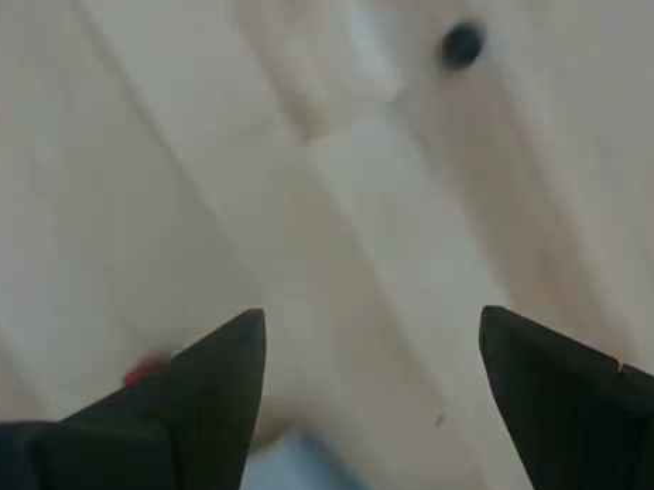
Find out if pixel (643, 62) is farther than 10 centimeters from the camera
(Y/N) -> Y.
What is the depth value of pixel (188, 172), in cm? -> About 16.9 centimeters.
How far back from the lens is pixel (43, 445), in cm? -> About 3.6 centimeters.
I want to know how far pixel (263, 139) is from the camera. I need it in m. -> About 0.170 meters.
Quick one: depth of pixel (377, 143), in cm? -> About 17.4 centimeters.
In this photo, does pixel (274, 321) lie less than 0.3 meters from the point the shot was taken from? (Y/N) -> Y.
